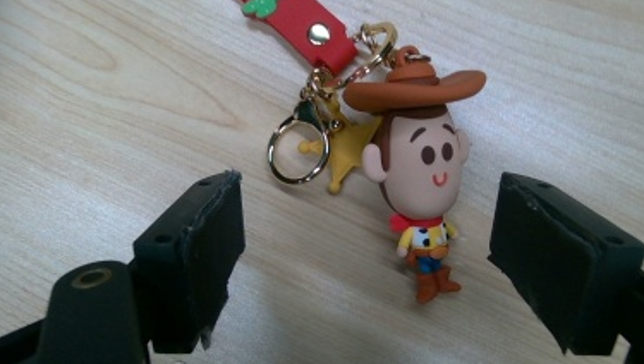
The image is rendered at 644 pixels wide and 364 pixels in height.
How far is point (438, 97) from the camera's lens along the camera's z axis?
0.095 metres

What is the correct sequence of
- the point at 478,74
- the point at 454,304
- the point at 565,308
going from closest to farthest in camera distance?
1. the point at 565,308
2. the point at 478,74
3. the point at 454,304

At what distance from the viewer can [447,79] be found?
0.335 feet

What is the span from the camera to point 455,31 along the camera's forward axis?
0.128m

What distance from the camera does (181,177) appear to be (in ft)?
0.424

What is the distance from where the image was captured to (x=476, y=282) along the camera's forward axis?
12.3 centimetres

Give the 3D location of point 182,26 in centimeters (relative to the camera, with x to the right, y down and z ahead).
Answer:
(-4.9, -5.5, 13.3)

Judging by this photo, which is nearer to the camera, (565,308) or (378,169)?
(565,308)

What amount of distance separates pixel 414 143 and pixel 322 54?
4.5 centimetres

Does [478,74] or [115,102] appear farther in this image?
[115,102]

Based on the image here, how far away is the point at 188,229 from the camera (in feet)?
0.235

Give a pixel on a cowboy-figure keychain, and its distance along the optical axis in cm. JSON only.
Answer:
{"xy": [421, 169], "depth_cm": 10.3}

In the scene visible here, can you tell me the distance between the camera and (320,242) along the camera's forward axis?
126 mm

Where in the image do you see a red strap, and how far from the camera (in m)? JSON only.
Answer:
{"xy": [292, 14], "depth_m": 0.125}

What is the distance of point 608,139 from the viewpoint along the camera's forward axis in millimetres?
124

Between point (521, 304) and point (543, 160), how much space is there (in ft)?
0.162

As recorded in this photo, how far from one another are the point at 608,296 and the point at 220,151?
112 millimetres

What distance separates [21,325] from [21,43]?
3.82 inches

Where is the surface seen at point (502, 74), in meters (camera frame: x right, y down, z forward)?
(0.063, -0.037, 0.127)
